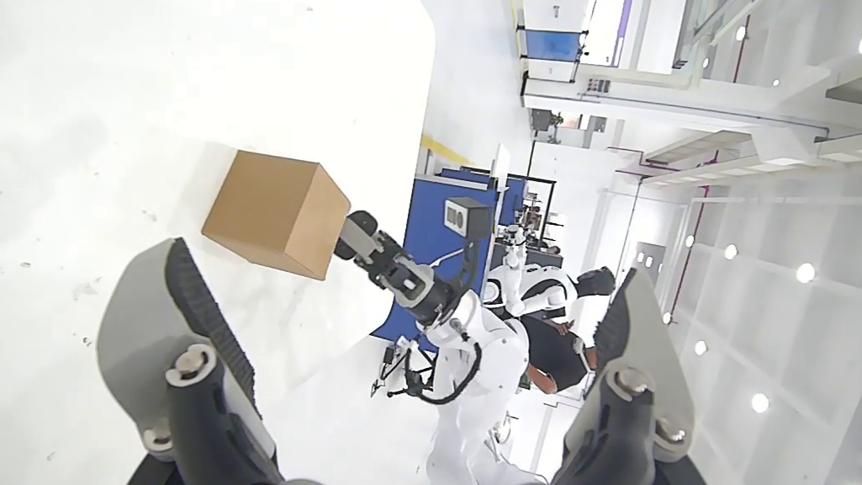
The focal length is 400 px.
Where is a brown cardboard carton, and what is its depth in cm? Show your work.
Pixel: (277, 212)
Opposite edges: (220, 189), (339, 232)
Size in the image = √((339 - 220)² + (232 - 189)²) = 127 px
Actual size ≈ 10.7 cm
Distance from the camera = focal length × actual size / size in the image = 400 × 10.7 / 127 = 33.7 cm
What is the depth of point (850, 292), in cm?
429.1
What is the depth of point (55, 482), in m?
0.24
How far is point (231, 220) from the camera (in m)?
0.33
